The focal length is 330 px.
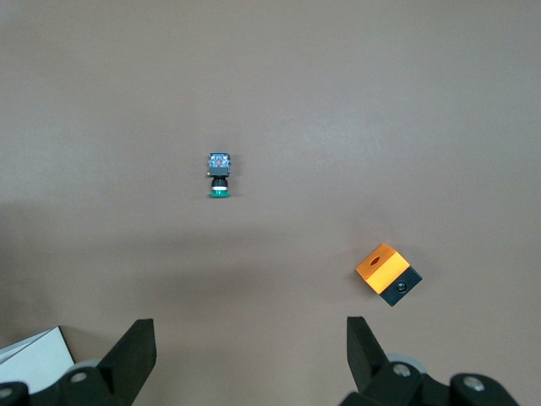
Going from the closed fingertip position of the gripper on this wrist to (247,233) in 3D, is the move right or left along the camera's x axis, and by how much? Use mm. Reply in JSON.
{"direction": "left", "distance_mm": 37}

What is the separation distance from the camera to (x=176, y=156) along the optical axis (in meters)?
0.61

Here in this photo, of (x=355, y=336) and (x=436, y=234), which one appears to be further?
(x=436, y=234)

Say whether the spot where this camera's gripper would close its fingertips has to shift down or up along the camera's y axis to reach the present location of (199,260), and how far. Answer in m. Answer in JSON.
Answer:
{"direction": "down", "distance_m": 0.049}

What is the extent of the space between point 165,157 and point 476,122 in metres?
0.58

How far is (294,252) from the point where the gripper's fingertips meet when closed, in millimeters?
461

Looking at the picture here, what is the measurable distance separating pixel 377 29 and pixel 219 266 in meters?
0.52

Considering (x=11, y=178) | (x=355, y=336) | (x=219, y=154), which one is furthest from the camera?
(x=11, y=178)

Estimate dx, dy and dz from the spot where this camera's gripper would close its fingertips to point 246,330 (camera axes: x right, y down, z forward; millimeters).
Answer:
(-40, 186, 473)

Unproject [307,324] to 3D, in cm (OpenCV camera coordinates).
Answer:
(6.7, 23.3, 63.3)

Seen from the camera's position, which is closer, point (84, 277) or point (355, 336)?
point (355, 336)

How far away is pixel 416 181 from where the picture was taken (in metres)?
0.60

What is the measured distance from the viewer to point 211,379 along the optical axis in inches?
25.53

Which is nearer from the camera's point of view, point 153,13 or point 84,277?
point 153,13

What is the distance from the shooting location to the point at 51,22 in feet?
1.94

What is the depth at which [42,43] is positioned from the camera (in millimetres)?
596

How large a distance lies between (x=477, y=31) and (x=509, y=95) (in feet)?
0.42

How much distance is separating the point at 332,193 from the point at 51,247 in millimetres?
550

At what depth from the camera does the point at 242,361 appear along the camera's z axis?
64.4 centimetres

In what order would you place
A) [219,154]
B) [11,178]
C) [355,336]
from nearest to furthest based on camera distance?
[355,336], [219,154], [11,178]

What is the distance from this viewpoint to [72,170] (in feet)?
2.02

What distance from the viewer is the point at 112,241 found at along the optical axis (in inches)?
24.66

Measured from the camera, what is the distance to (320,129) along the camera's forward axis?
1.966 ft

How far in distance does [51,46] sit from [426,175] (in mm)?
730

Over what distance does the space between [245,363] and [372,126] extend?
1.693 ft

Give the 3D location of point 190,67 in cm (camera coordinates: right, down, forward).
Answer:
(-15.0, -25.0, 59.4)

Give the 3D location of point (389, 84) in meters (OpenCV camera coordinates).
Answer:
(0.211, -0.217, 0.589)
